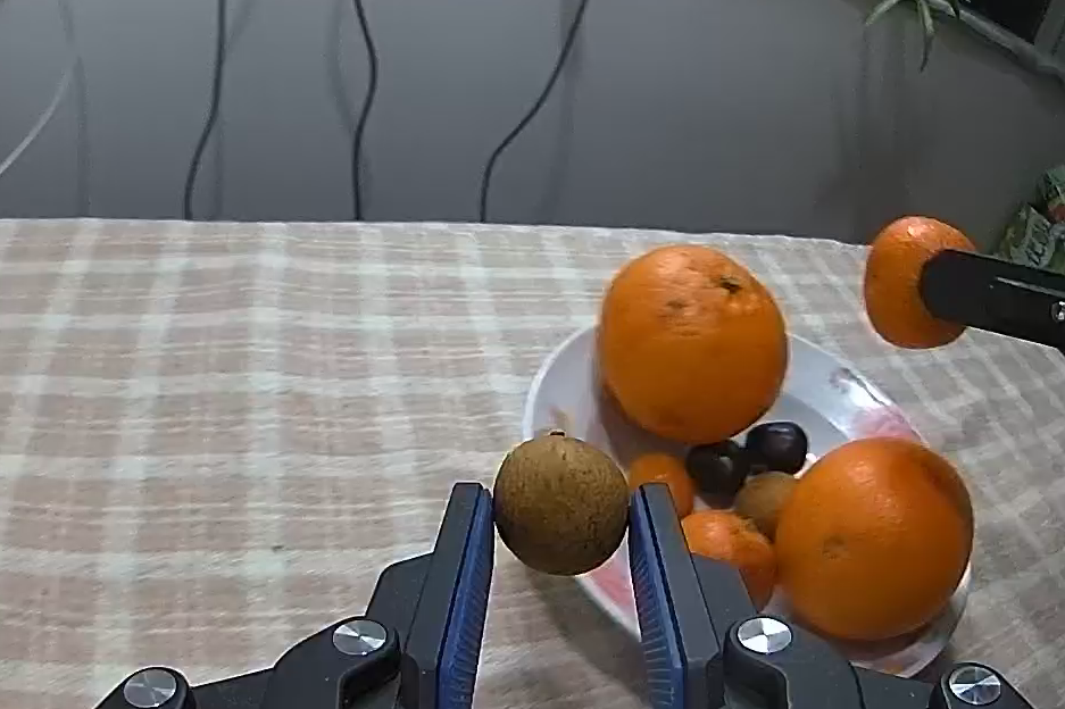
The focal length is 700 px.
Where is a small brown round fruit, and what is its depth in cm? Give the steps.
Pixel: (559, 490)
Edges: (530, 565), (589, 446)
Span in pixels = √((589 - 530)² + (565 - 446)²) = 133 px
Real span ≈ 2.4 cm
Distance = focal length · real span / span in pixels = 700 · 2.4 / 133 = 12.6 cm
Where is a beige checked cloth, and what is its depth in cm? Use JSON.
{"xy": [16, 464], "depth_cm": 18.5}
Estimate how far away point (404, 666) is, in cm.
7.5
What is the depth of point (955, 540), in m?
0.176
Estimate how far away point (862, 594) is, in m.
0.176
